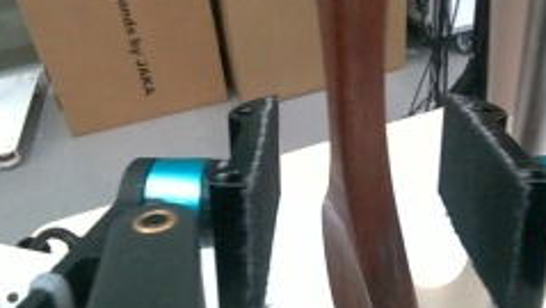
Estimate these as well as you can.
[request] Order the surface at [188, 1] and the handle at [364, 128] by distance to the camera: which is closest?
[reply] The closer one is the handle at [364, 128].
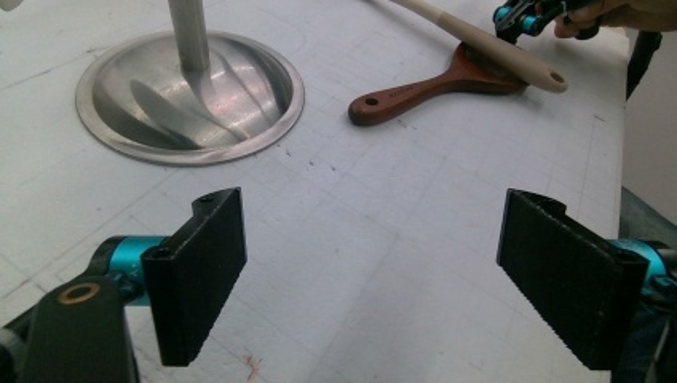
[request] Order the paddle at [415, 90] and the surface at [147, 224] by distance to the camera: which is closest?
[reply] The closer one is the surface at [147, 224].
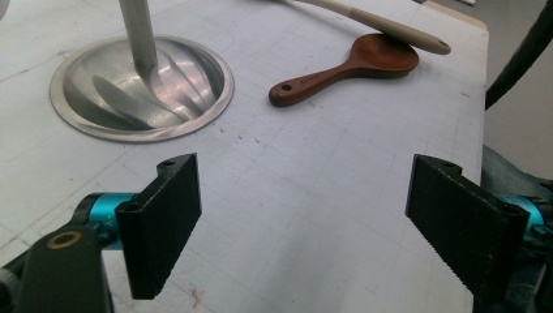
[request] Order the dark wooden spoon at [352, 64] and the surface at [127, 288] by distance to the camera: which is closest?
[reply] The closer one is the surface at [127, 288].
